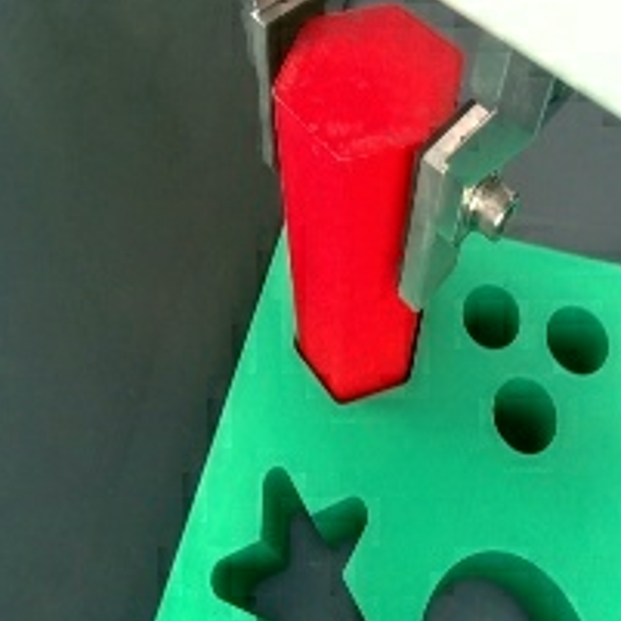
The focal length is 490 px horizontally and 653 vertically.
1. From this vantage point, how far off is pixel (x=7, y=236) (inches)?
7.4 in
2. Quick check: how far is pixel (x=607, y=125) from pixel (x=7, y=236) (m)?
0.310 m
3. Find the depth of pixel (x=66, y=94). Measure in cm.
21.1 cm
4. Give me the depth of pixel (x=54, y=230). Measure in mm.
200 mm
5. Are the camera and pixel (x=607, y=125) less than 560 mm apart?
yep
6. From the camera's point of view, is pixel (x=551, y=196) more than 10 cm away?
yep
